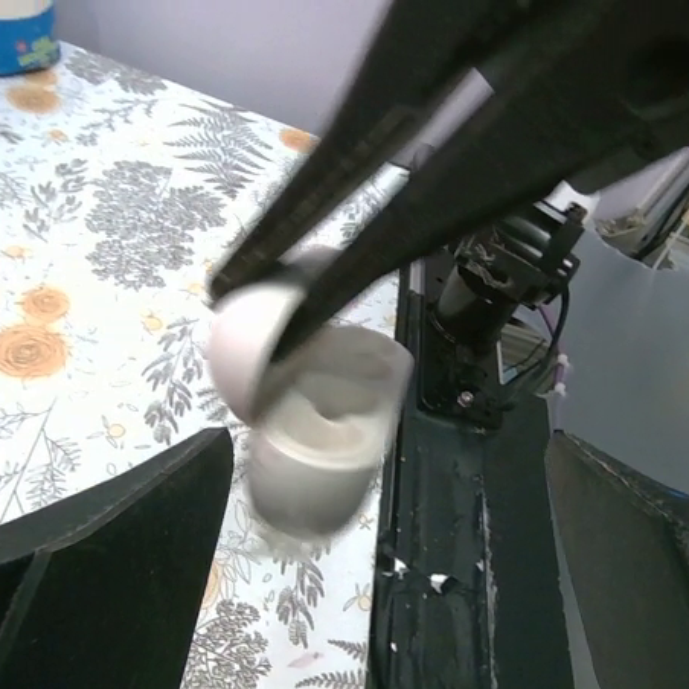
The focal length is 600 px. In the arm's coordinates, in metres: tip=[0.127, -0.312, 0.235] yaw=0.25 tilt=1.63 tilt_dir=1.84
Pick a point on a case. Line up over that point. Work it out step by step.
Case: at (313, 435)
Spot straight below the gripper: (244, 684)
Offset right in the image ~ -0.024 m, after correcting for the viewing angle (in raw pixels, the point is right of the landing spot)
Offset up in the image ~ -0.026 m, after correcting for the viewing angle (in raw pixels, the point is above the landing spot)
Image right, in the arm's axes = (cos(yaw), sin(yaw)) = (cos(0.25), sin(0.25)) = (0.969, 0.247)
Image up, in the arm's axes = (-sin(yaw), cos(yaw)) = (-0.247, 0.969)
Move = offset right * image right + offset up * image up = -0.024 * (0.969, 0.247) + (-0.026) * (-0.247, 0.969) = (-0.017, -0.031) m
Target = tip + move = (0.127, -0.312) + (-0.017, -0.031) = (0.110, -0.343) m
Length of the move = sqrt((-0.017)**2 + (-0.031)**2) = 0.035 m
Lined up before moving (within 0.02 m)? 0.035 >= 0.02, so no
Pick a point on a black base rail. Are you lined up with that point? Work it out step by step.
Black base rail: at (453, 580)
Spot straight below the gripper: (244, 684)
Offset right in the image ~ 0.120 m
Offset up in the image ~ 0.073 m
Image right, in the arm's axes = (cos(yaw), sin(yaw)) = (cos(0.25), sin(0.25)) = (0.969, 0.247)
Image up, in the arm's axes = (-sin(yaw), cos(yaw)) = (-0.247, 0.969)
Move = offset right * image right + offset up * image up = 0.120 * (0.969, 0.247) + 0.073 * (-0.247, 0.969) = (0.098, 0.100) m
Target = tip + move = (0.127, -0.312) + (0.098, 0.100) = (0.225, -0.212) m
Length of the move = sqrt(0.098**2 + 0.100**2) = 0.140 m
Lined up (within 0.02 m)? 0.140 >= 0.02, so no
